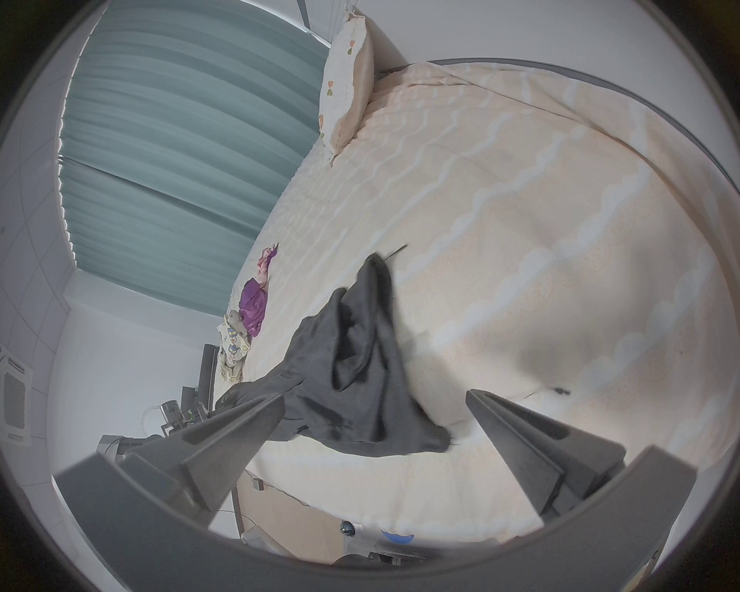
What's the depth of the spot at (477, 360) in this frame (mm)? Looks like 128 millimeters.
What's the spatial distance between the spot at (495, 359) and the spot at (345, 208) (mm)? Approximately 339 millimeters.
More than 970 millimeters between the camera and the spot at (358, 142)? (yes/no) No.
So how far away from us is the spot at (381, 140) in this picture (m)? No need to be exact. Around 0.34 meters.
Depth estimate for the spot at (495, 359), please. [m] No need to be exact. It's about 0.12 meters away.
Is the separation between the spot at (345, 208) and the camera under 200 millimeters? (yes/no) No.
